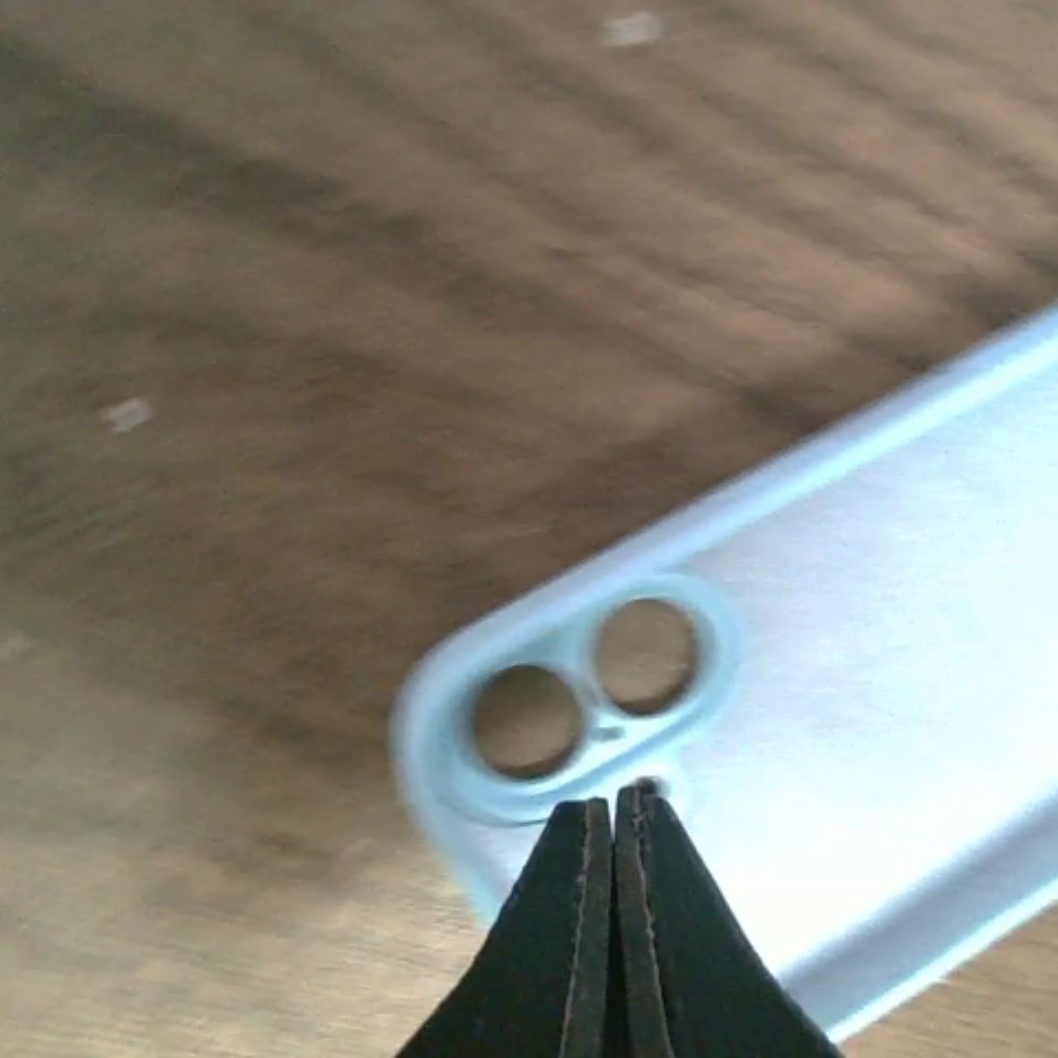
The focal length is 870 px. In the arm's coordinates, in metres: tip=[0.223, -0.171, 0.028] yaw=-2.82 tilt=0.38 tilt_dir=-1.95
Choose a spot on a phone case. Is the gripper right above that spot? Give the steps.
Phone case: at (999, 616)
Where the gripper would land: (574, 776)
Offset right in the picture ≈ 0.065 m
Offset up in the picture ≈ 0.017 m
Picture right, in the arm's axes = (cos(yaw), sin(yaw)) = (cos(-2.82), sin(-2.82)) = (-0.949, -0.316)
Picture up, in the arm's axes = (-sin(yaw), cos(yaw)) = (0.316, -0.949)
Move = offset right × picture right + offset up × picture up = 0.065 × (-0.949, -0.316) + 0.017 × (0.316, -0.949) = (-0.056, -0.037) m
Goal = tip + move = (0.223, -0.171) + (-0.056, -0.037) = (0.167, -0.208) m
Distance to move = √((-0.056)² + (-0.037)²) = 0.067 m
Lined up (within 0.02 m)? 0.067 ≥ 0.02, so no
